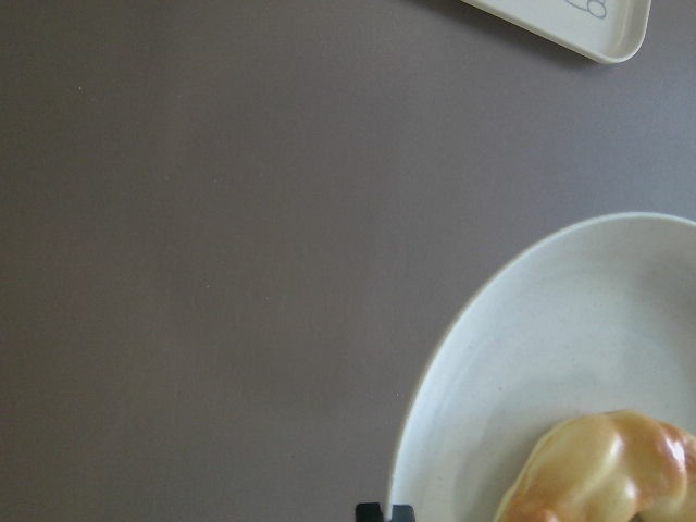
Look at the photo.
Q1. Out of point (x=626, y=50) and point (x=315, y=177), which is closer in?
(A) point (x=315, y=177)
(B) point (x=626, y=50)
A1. (A)

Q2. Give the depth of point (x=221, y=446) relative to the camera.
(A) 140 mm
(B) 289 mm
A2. (B)

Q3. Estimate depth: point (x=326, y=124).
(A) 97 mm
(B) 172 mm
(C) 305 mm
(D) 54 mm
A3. (C)

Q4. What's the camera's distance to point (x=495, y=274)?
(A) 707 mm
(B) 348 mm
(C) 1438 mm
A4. (B)

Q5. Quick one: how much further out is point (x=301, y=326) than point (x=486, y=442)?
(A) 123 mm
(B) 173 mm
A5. (A)

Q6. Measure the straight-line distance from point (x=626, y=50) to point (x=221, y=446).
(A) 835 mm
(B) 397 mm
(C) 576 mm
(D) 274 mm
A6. (B)

